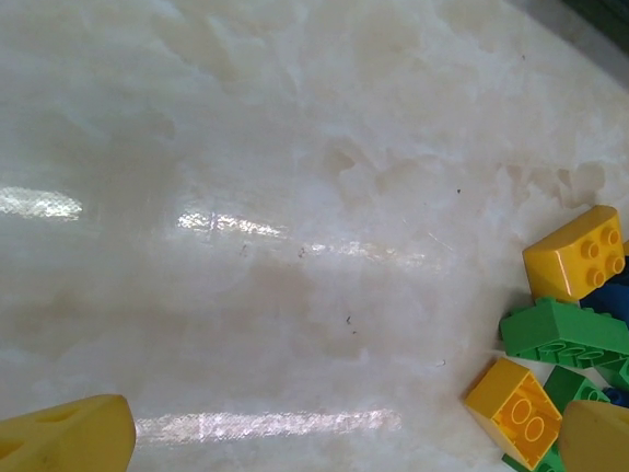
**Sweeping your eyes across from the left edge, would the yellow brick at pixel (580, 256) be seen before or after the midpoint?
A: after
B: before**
A

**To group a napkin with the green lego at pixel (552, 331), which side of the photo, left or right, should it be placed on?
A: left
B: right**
B

